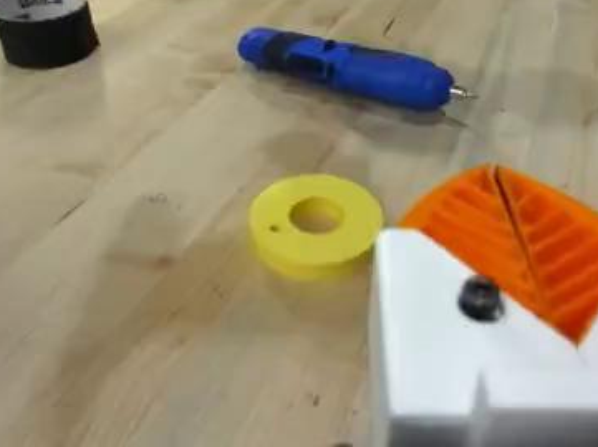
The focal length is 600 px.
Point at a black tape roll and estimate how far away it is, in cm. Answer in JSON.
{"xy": [45, 27], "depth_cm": 55.5}
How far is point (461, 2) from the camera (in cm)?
76.6
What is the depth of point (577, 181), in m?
0.473
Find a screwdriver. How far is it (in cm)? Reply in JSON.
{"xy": [383, 75], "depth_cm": 52.5}
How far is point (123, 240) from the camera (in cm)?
39.5
